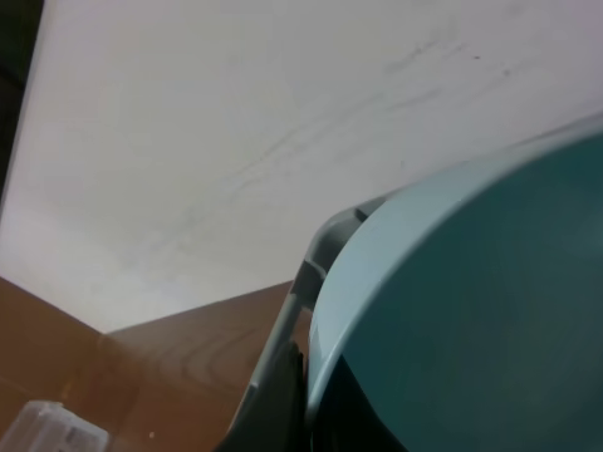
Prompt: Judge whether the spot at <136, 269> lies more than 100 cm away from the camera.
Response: No.

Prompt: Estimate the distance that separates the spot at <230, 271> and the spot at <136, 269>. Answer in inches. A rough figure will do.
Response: It's about 8 in.

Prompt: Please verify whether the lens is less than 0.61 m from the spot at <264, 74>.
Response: Yes.

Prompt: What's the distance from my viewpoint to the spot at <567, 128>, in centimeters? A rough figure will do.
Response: I'd say 24 cm.

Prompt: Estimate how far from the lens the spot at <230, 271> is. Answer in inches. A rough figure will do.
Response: Around 22 in.

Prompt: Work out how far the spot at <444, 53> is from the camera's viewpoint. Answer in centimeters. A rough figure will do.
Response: Around 24 cm.

